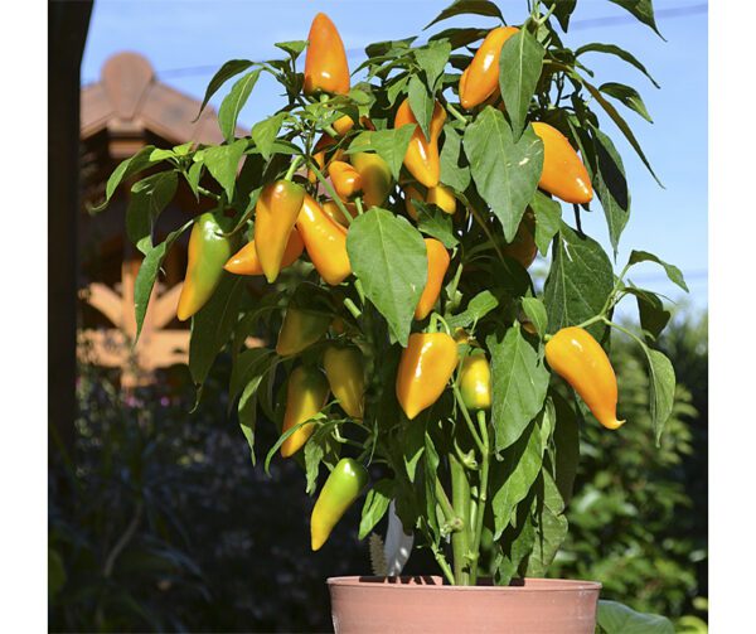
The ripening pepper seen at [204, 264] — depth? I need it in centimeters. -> The depth is 118.8 cm.
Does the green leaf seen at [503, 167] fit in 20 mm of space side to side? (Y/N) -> N
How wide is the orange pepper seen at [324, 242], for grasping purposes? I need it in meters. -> It's about 0.028 m across.
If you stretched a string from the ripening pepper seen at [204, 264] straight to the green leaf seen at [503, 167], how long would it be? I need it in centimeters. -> Roughly 21.2 cm in a straight line.
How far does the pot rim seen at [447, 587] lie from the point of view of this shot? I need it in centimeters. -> Looks like 115.5 cm.
